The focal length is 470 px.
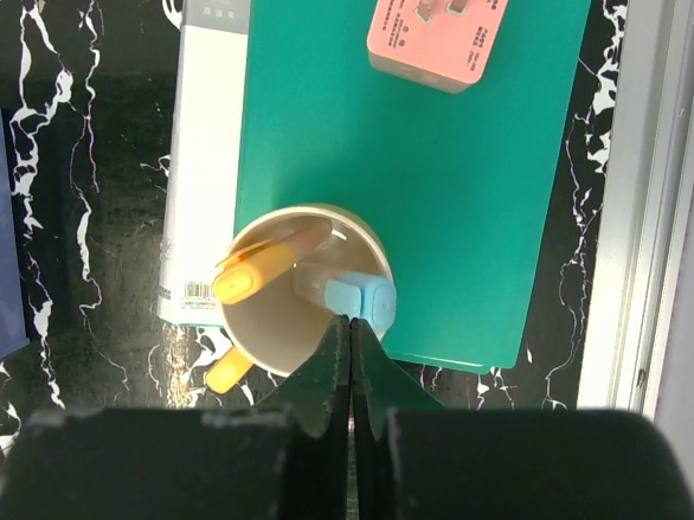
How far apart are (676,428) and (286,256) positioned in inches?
13.03

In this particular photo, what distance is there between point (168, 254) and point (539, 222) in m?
0.245

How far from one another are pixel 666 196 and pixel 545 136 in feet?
0.347

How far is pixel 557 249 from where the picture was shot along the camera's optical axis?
0.302m

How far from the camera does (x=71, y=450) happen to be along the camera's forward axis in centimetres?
3.2

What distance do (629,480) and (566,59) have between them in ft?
1.004

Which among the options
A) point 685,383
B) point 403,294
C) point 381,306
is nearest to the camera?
point 381,306

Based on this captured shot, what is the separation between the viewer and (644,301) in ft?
1.057

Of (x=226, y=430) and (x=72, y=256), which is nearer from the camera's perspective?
(x=226, y=430)

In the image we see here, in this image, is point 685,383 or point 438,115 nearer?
point 438,115

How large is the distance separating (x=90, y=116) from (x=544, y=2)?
11.59 inches

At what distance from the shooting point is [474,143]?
0.290 m

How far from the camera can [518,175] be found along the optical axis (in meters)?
0.292

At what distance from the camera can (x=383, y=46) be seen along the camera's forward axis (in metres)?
0.229

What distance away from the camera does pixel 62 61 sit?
0.303 meters

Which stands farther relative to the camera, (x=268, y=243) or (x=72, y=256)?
(x=72, y=256)

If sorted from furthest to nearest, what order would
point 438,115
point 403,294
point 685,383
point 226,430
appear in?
point 685,383
point 403,294
point 438,115
point 226,430

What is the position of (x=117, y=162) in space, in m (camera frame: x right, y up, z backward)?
(-0.153, 0.065, -0.312)

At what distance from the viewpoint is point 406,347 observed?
31.7 cm

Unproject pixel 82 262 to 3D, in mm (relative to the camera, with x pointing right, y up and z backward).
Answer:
(-185, -2, -326)

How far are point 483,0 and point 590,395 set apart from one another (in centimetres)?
26.2

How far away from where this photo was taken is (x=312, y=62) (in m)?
0.284

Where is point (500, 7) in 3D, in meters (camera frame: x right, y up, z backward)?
(0.073, 0.120, -0.219)
